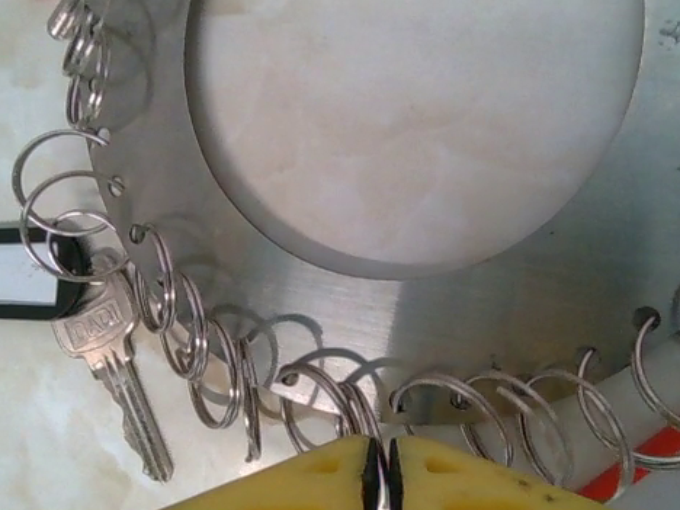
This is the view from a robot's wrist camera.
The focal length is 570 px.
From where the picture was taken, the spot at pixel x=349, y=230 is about 0.113 m away.
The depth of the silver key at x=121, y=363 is 0.134 m.
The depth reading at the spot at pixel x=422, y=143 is 0.107 m.
